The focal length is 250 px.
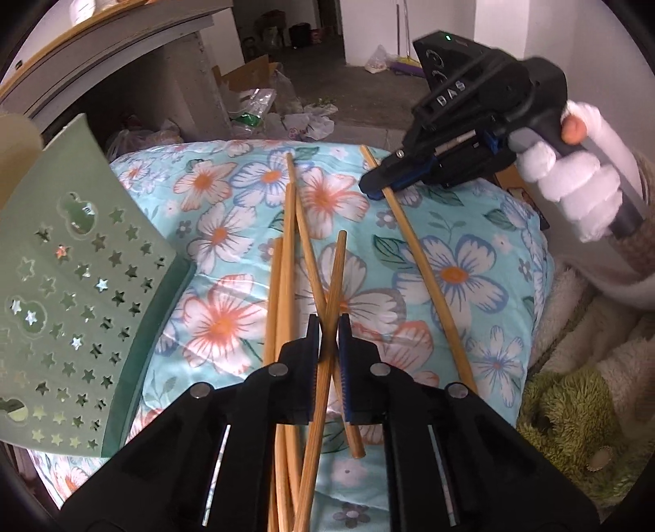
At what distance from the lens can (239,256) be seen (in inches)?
6.80

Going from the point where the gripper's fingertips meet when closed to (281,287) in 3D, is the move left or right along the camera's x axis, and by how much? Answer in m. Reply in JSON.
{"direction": "left", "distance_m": 0.029}

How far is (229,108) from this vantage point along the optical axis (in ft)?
2.239

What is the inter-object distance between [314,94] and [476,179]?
177.0 centimetres

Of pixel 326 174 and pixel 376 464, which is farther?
pixel 326 174

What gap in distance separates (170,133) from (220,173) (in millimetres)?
467

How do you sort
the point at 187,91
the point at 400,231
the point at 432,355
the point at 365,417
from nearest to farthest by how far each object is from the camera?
the point at 365,417 < the point at 432,355 < the point at 400,231 < the point at 187,91

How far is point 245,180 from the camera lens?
21.1 cm

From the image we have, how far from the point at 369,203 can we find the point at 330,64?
277.2cm

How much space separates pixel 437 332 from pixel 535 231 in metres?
0.146

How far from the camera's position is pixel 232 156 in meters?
0.233

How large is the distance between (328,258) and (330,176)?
0.081 meters

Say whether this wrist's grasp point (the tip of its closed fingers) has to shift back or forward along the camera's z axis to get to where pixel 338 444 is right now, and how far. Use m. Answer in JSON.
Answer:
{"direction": "back", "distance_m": 0.027}

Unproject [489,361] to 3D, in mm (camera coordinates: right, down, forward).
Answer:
(90, 57, 112)

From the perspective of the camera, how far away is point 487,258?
14.8cm

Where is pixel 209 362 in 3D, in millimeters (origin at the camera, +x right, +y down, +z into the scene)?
(-73, 63, 133)

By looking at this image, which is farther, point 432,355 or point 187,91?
point 187,91

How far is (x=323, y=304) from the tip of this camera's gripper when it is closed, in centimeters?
1.5

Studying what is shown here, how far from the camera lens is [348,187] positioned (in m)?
0.201

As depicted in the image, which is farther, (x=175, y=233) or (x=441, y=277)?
(x=175, y=233)

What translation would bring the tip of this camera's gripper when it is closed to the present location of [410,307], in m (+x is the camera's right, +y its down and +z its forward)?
(0.047, -0.007, 0.009)

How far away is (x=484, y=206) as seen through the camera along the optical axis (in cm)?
17.5

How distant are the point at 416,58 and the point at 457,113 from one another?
2.497 meters

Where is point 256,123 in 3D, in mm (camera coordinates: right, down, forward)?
(-240, -454, 725)

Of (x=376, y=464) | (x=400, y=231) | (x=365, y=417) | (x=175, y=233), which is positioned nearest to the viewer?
(x=365, y=417)

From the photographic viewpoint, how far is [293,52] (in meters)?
2.819

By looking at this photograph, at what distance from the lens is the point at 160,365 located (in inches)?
5.04
